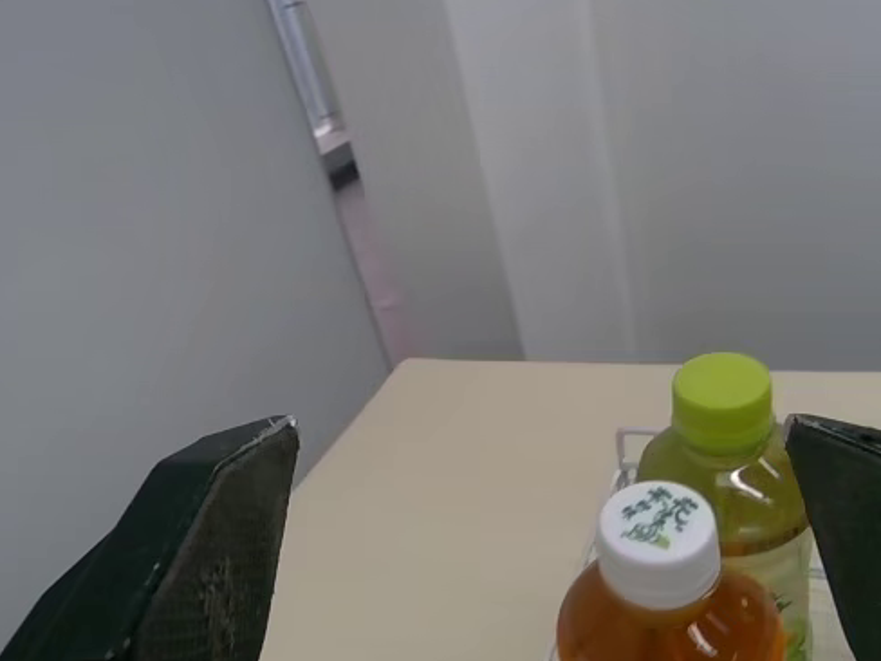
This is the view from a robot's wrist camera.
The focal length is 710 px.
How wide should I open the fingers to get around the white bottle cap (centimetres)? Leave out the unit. 3.0
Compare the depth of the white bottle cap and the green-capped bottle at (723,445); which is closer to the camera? white bottle cap
